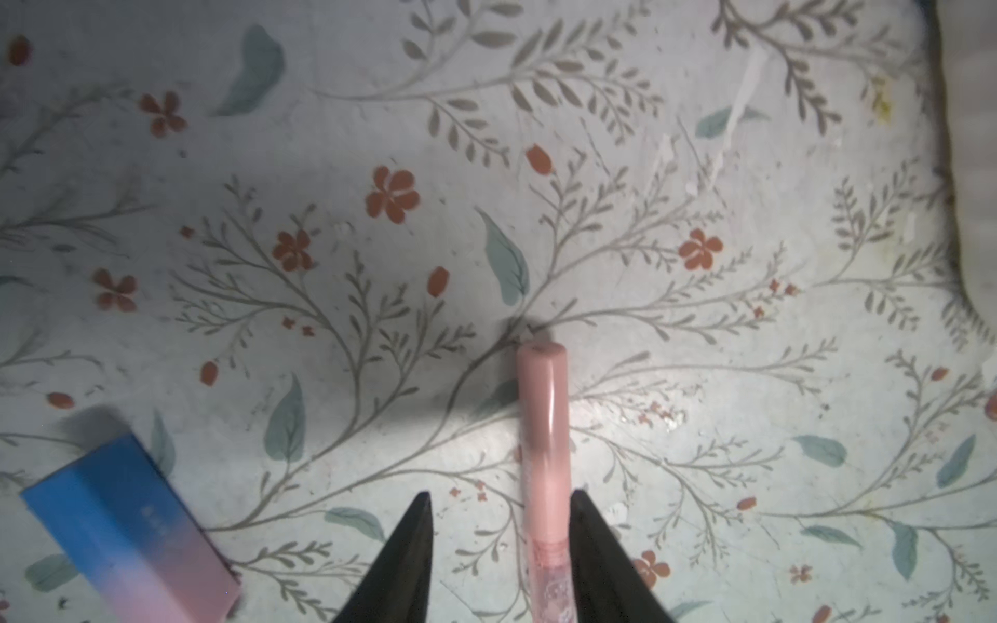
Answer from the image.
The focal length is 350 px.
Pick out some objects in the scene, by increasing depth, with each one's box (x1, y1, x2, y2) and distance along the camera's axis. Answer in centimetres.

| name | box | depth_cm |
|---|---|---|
| blue and pink box | [22, 435, 239, 623] | 10.4 |
| pink marker | [517, 342, 576, 623] | 11.2 |

